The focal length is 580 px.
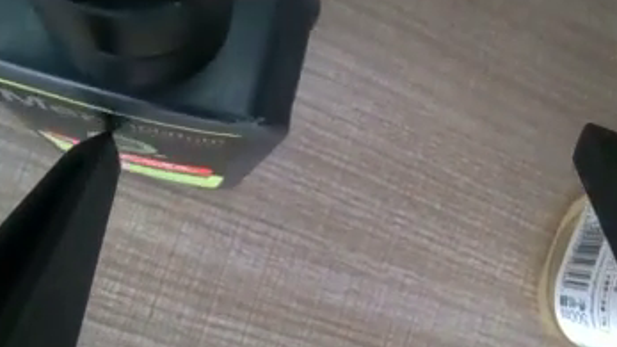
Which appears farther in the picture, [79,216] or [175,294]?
[175,294]

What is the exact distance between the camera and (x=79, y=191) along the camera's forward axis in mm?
100

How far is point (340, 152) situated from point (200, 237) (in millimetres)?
57

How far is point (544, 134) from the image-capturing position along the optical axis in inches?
8.95

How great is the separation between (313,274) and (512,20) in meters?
0.127

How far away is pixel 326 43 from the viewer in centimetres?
20.6

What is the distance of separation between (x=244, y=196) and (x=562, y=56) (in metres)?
0.141

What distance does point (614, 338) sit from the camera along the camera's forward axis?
0.186m

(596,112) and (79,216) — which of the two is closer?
(79,216)

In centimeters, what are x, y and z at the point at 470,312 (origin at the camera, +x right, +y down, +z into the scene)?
(6.0, 5.1, 21.3)

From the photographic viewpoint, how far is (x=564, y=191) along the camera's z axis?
0.749ft

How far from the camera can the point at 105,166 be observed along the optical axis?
11.3cm

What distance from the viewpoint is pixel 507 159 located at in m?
0.223

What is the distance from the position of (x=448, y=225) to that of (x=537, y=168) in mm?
45

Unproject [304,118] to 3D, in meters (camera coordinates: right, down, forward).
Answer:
(-0.001, -0.019, 0.202)

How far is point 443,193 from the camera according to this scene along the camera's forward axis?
0.214m

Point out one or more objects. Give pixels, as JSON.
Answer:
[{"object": "dark bottle", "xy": [132, 56]}]
